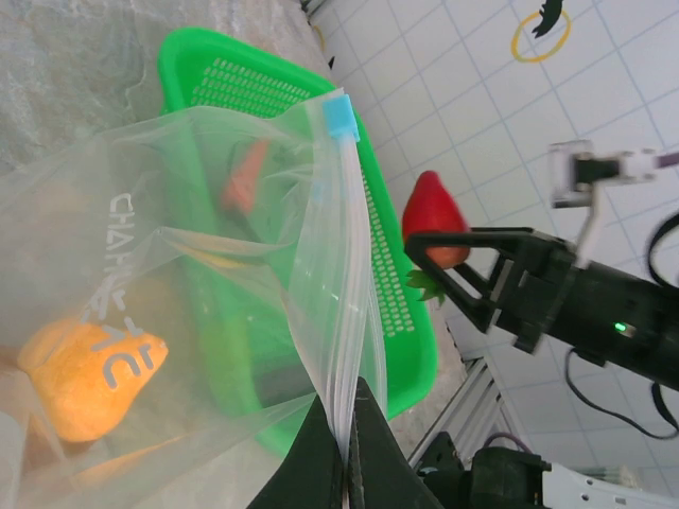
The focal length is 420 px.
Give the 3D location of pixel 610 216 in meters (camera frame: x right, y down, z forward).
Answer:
(0.397, -0.058, 0.601)

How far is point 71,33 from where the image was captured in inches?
14.97

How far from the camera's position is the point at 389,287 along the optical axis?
1.583 feet

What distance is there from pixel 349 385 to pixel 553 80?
665 mm

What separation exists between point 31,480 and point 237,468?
0.477ft

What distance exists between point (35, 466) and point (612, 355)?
36.2 centimetres

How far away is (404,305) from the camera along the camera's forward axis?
1.553 feet

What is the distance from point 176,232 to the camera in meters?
0.355

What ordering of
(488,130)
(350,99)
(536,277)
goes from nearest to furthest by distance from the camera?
(536,277)
(488,130)
(350,99)

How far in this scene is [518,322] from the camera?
25.1cm

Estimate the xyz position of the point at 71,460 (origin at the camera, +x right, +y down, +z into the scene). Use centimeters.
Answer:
(-17.7, 13.5, 27.2)

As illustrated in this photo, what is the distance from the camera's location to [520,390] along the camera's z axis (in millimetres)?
734

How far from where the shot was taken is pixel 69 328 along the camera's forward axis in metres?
0.292

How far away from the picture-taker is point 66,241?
0.320 meters

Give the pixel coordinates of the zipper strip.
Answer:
(338, 318)

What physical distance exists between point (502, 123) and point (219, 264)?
519mm

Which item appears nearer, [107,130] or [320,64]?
[107,130]

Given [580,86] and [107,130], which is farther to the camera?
[580,86]
